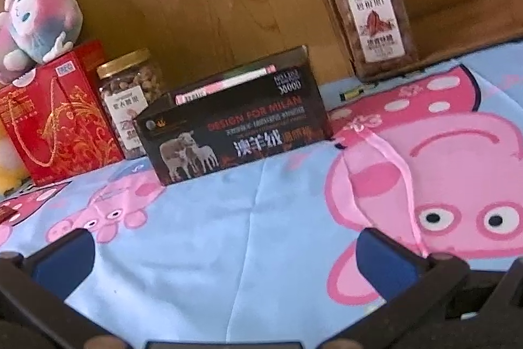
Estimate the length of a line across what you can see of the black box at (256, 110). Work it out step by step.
Physical size ≈ 19.8 cm
Opposite edges: (143, 146), (318, 91)
Apparent size = √((318 − 143)² + (146 − 91)²) = 183 px
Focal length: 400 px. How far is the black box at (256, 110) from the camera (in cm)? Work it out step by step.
Depth = focal length × physical size / apparent size = 400 × 19.8 / 183 = 43.3 cm
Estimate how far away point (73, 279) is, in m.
0.115
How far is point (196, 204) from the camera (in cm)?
38.2
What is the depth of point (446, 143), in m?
0.295
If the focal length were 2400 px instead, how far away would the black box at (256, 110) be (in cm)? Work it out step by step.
Depth = focal length × physical size / apparent size = 2400 × 19.8 / 183 = 259.7 cm
